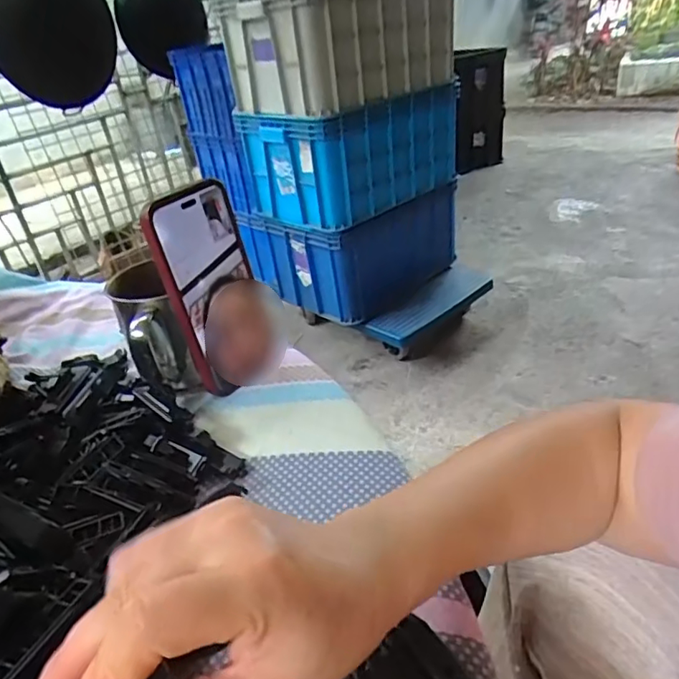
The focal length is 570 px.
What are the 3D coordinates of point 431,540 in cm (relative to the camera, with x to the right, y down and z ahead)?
(4.1, 9.0, 25.2)

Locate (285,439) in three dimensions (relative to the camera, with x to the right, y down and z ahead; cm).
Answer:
(-4.0, 7.4, 41.3)

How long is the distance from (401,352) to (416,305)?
0.20 m

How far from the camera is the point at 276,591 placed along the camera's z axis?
17.7cm

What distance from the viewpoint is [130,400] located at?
0.44 meters

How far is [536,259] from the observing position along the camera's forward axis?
2477 millimetres

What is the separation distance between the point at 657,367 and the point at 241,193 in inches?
68.07

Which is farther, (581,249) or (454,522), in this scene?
(581,249)

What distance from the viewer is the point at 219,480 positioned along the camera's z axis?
378 millimetres

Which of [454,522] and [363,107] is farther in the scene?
[363,107]

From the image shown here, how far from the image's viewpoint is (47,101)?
2486mm

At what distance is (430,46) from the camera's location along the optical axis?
1.77 meters

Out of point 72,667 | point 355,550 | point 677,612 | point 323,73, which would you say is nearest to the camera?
point 72,667

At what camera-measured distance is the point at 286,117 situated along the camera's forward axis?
1578 mm

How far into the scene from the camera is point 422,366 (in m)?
1.82

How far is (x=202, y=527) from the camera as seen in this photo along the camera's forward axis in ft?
0.64

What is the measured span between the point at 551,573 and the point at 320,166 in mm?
1389

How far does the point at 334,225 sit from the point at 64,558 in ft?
4.68

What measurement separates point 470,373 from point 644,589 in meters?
1.46

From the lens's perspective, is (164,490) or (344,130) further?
(344,130)

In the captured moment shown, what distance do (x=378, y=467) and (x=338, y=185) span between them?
1.33 metres

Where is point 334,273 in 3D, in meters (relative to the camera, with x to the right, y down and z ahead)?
(-0.016, -0.205, 1.767)

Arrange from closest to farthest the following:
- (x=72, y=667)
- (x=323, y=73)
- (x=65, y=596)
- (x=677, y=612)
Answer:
1. (x=72, y=667)
2. (x=65, y=596)
3. (x=677, y=612)
4. (x=323, y=73)
